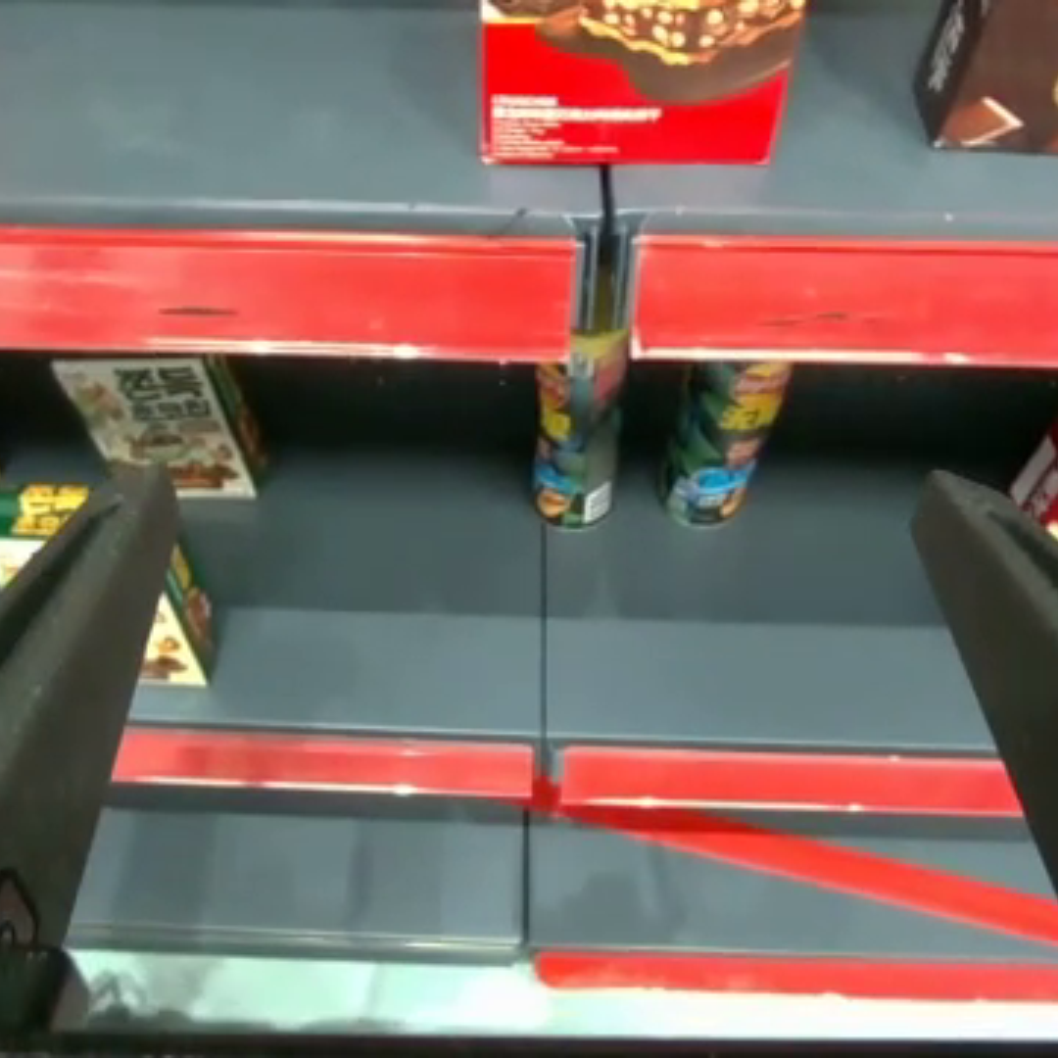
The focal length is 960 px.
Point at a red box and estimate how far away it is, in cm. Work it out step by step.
Pixel: (621, 77)
Edge pixels: (483, 82), (786, 82)
Size in the image = 786 - 483 = 303 px
True size ≈ 10.4 cm
Depth = focal length * true size / size in the image = 960 * 10.4 / 303 = 33.0 cm
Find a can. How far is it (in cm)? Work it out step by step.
Pixel: (733, 395)
Edge pixels: (677, 428), (759, 451)
Size in the image = sqrt((759 - 677)^2 + (451 - 428)^2) = 85 px
True size ≈ 6.2 cm
Depth = focal length * true size / size in the image = 960 * 6.2 / 85 = 70.0 cm
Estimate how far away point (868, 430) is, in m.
0.812
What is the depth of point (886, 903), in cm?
99.1
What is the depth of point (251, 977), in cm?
102.9
